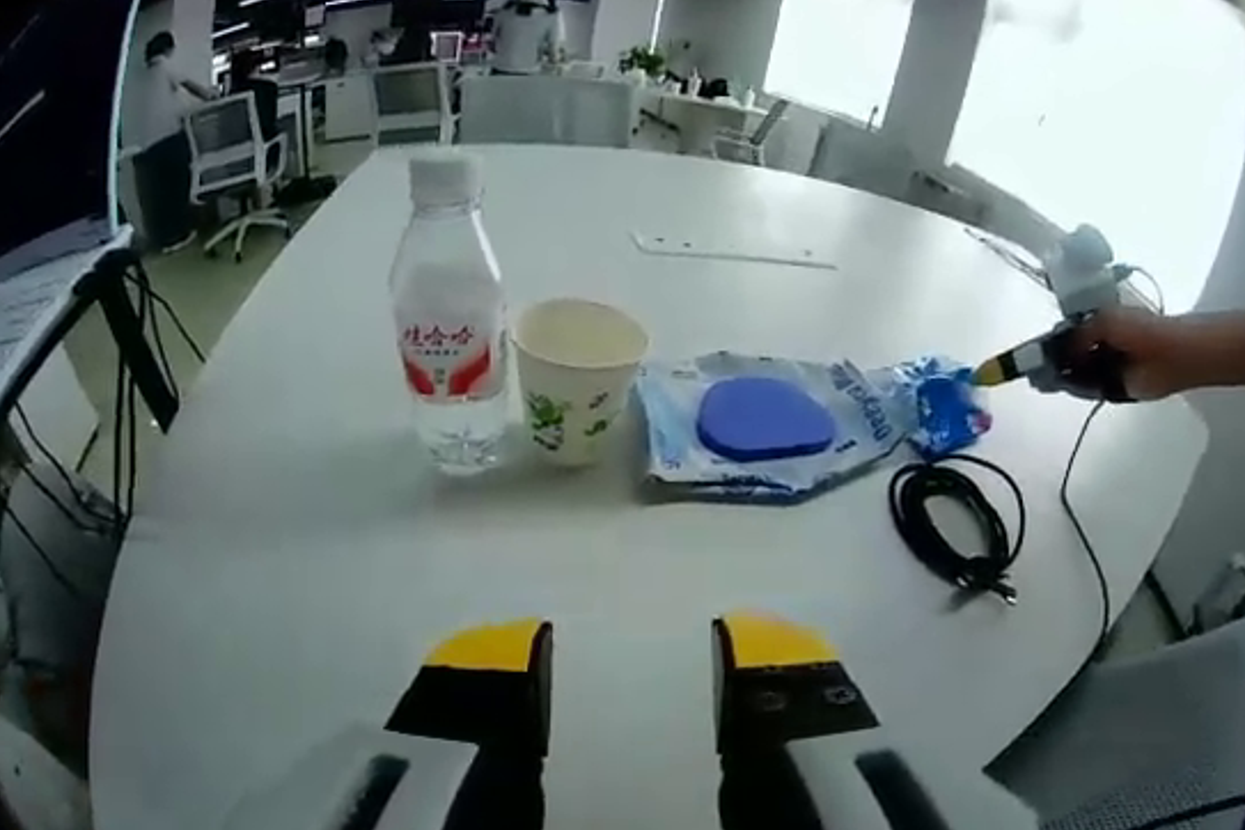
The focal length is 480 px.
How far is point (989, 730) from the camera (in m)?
0.174
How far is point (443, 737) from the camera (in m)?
0.063
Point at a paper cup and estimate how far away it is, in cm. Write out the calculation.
Location: (581, 347)
Endpoints: (539, 449), (594, 303)
Size in pixels = sqrt((594 - 539)^2 + (449 - 303)^2) = 156 px
True size: about 9.0 cm
Distance = focal length * true size / size in pixels = 480 * 9.0 / 156 = 27.7 cm
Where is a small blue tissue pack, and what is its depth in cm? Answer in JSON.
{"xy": [748, 427], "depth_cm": 32.0}
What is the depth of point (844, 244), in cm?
72.7
